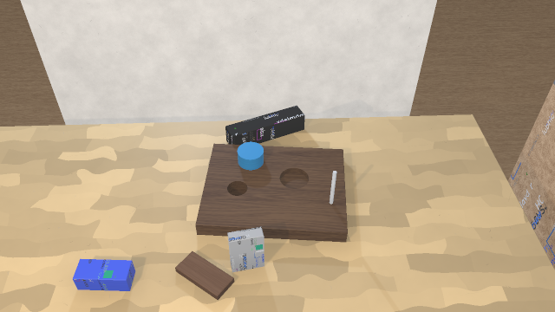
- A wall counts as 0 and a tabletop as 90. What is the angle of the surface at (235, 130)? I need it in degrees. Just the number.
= 89
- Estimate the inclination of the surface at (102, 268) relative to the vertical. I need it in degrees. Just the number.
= 90
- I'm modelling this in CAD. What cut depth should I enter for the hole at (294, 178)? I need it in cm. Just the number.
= 1.0
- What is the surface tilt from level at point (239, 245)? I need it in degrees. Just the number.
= 90
